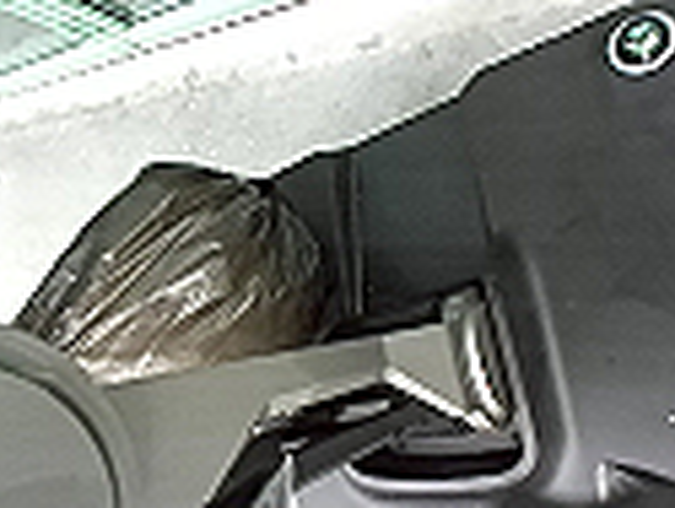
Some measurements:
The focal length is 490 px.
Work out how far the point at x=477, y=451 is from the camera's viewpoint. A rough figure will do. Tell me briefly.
The depth of the point at x=477, y=451 is 18in.

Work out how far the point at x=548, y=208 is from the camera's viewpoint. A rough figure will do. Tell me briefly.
The depth of the point at x=548, y=208 is 18in.

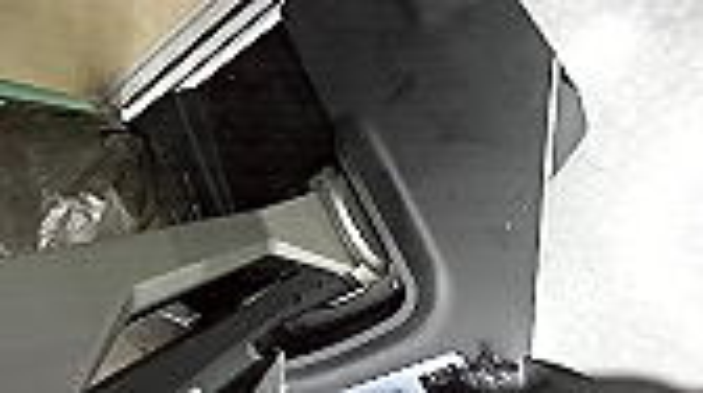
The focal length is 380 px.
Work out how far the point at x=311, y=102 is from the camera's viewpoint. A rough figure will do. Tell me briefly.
The depth of the point at x=311, y=102 is 18in.

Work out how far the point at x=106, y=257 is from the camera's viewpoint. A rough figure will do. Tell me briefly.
The depth of the point at x=106, y=257 is 6in.

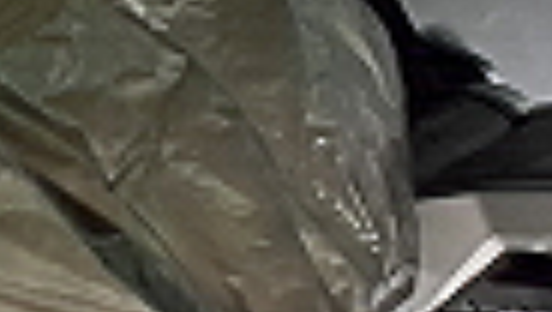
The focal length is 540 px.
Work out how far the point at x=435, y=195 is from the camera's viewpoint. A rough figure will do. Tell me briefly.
The depth of the point at x=435, y=195 is 11in.

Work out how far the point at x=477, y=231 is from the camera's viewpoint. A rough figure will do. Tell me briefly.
The depth of the point at x=477, y=231 is 11in.

